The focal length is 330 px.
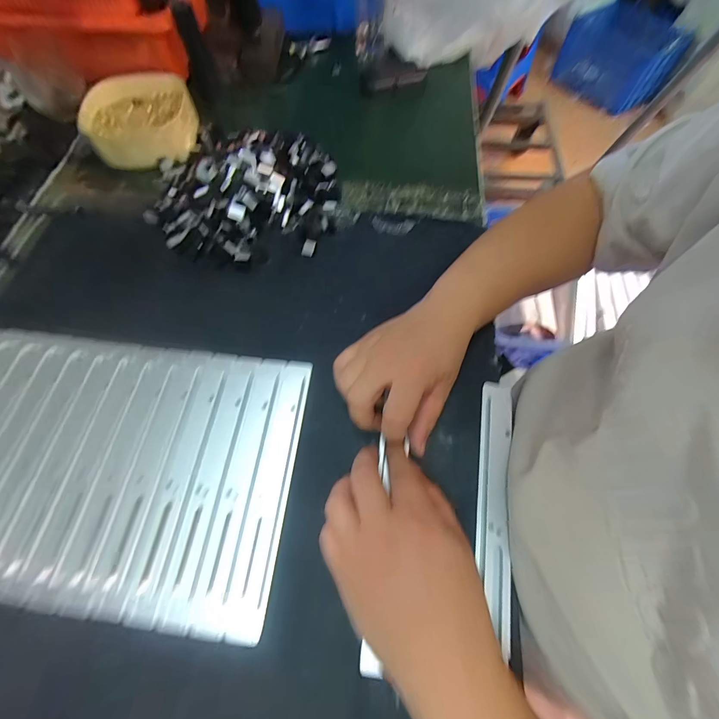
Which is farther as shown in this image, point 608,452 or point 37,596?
point 37,596

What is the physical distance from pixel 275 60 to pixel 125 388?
61.4 cm

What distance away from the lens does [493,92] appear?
82.7cm

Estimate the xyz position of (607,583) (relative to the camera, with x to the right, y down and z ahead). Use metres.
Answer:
(0.158, 0.143, 0.210)

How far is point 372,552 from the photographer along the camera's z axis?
216 millimetres

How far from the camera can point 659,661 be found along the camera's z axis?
0.18 m

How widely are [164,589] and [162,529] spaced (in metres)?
0.04

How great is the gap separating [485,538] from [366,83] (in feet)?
2.21

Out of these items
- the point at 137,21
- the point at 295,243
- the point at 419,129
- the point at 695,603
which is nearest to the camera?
the point at 695,603

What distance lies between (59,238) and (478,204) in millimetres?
534

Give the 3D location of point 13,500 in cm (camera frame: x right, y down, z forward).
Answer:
(-29.0, 11.8, 27.6)

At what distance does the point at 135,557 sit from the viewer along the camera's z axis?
25.9cm

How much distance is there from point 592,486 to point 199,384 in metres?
0.33

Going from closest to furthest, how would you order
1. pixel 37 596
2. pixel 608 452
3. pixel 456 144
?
pixel 608 452, pixel 37 596, pixel 456 144

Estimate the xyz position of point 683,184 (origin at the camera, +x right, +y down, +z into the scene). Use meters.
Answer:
(0.247, -0.134, 0.251)

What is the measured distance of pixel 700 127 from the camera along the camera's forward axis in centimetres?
24.8

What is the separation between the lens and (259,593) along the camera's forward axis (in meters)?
0.24

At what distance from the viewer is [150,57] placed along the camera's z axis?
0.52 meters

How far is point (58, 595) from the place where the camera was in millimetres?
251

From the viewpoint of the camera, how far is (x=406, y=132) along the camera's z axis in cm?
70.4

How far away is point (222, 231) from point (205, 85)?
0.38 metres

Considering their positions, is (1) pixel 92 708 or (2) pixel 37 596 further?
(2) pixel 37 596
